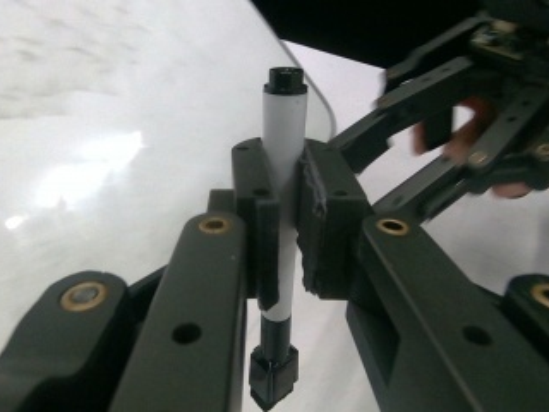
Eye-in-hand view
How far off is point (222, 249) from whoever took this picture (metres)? Along the camera's viewing axis, point (222, 249) is 0.071 metres out.
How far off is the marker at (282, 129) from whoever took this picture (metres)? Along the camera's viewing axis, the marker at (282, 129) is 0.101 metres out.
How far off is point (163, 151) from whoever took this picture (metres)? Along the camera's viewing axis, point (163, 151) is 0.222 metres out.
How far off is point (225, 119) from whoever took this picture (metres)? Along the camera's viewing axis, point (225, 119) is 0.259 metres out.
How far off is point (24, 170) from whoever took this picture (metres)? Along the camera's viewing axis, point (24, 170) is 0.173 metres out.
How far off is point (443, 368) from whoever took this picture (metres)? Along the camera's viewing axis, point (443, 368) is 0.051 metres out.
